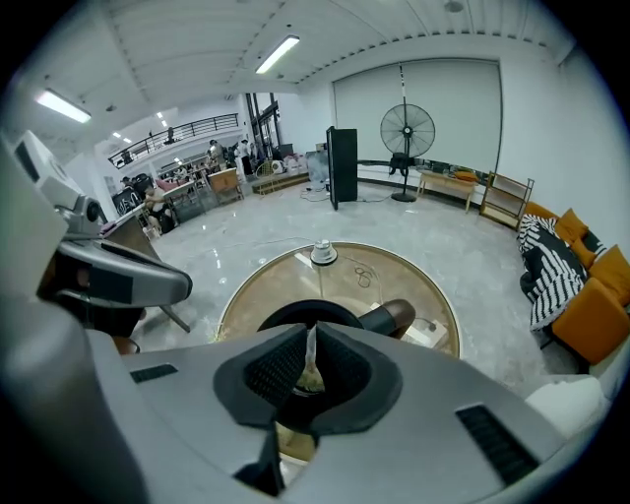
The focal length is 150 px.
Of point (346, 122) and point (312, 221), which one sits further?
point (346, 122)

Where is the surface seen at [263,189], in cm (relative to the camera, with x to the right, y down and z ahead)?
(-118.4, -136.7, 320.2)

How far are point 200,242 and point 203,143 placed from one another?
707.3 centimetres

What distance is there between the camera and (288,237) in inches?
59.39

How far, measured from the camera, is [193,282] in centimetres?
117.2

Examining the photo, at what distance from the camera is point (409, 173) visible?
230.1 centimetres

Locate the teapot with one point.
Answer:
(335, 313)

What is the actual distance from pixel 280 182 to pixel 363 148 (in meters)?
2.130

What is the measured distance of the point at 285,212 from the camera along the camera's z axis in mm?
2114

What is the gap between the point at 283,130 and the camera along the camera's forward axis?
415.6cm

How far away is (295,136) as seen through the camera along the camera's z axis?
12.938ft

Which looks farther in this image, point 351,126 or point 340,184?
point 351,126

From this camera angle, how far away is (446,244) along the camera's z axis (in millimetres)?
1085

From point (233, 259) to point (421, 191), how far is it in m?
3.046

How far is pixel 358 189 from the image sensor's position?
2.643 metres

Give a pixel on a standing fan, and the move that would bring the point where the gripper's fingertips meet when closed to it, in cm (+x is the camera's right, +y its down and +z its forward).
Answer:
(408,127), offset (127.8, -169.9, 137.1)

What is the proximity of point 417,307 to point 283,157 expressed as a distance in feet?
15.272

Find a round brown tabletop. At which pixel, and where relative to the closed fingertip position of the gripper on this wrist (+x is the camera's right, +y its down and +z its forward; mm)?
(418, 282), offset (307, 44, 263)

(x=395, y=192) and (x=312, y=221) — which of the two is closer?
(x=312, y=221)

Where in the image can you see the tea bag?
[310,365]

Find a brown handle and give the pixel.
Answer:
(389, 317)

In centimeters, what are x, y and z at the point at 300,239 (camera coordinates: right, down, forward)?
(-13.4, -8.5, 143.7)

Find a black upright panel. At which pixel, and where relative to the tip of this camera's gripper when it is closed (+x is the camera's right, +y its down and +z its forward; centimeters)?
(342, 164), offset (37.3, -116.4, 169.3)
